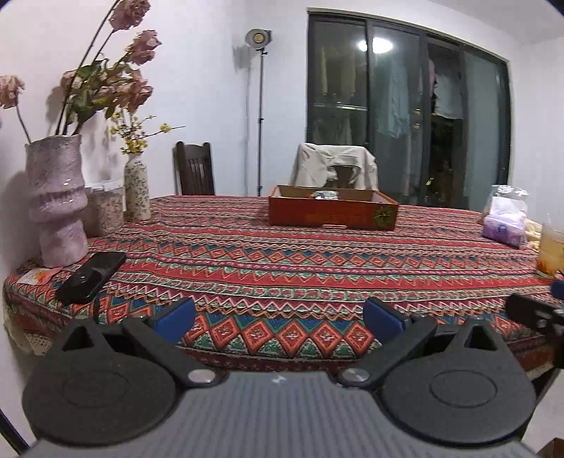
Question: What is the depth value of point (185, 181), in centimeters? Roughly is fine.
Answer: Looking through the camera, point (185, 181) is about 111 centimeters away.

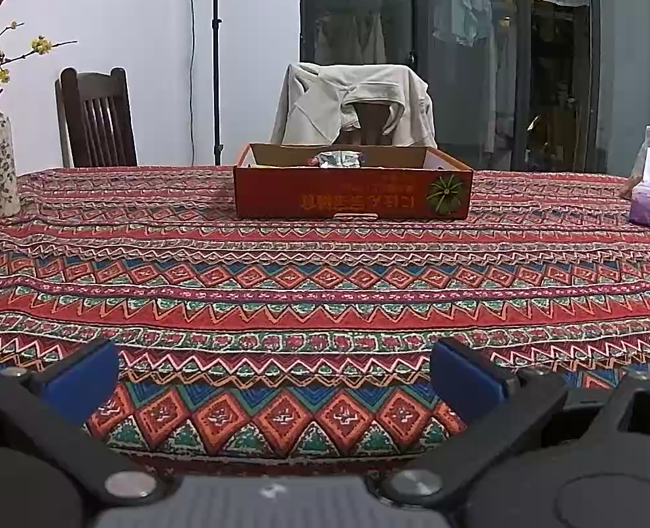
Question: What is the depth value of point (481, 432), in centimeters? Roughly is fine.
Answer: Looking through the camera, point (481, 432) is about 8 centimeters away.

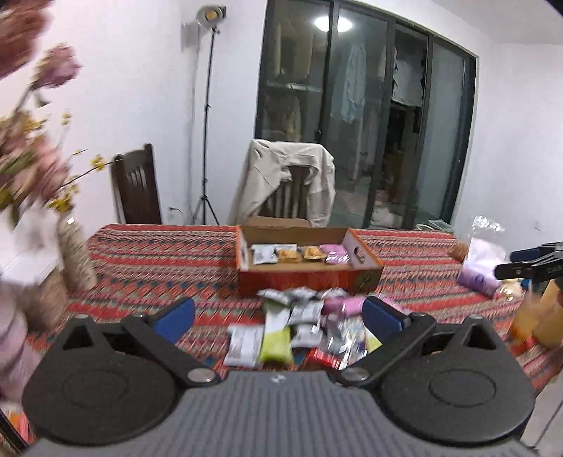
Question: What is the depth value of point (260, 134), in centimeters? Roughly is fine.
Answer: Looking through the camera, point (260, 134) is about 205 centimeters away.

